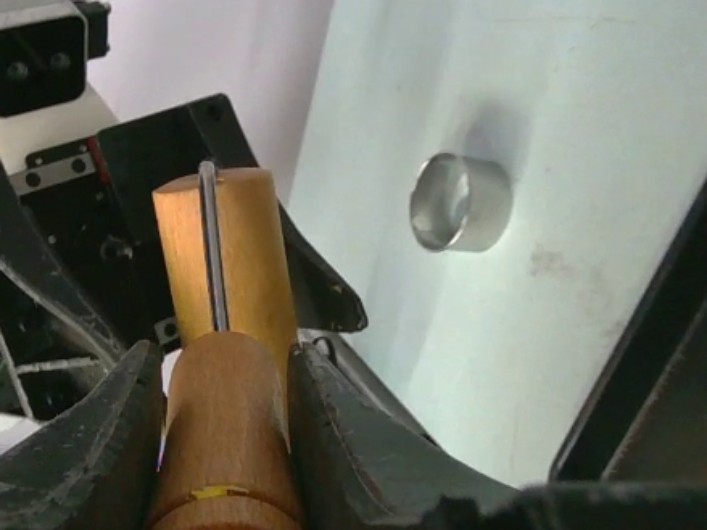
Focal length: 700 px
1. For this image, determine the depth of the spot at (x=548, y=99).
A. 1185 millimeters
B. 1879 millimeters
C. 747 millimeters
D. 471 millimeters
D
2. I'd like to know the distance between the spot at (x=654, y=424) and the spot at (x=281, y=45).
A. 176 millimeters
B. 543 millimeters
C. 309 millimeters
B
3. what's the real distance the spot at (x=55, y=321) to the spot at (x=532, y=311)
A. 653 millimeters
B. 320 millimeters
B
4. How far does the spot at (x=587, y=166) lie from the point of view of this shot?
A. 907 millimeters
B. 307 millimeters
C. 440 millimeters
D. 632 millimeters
C
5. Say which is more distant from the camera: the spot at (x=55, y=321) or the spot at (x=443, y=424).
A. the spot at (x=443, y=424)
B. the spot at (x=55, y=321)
A
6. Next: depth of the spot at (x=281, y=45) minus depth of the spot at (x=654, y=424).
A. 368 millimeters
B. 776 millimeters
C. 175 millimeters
A
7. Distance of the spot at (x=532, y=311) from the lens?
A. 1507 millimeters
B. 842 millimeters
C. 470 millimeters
C
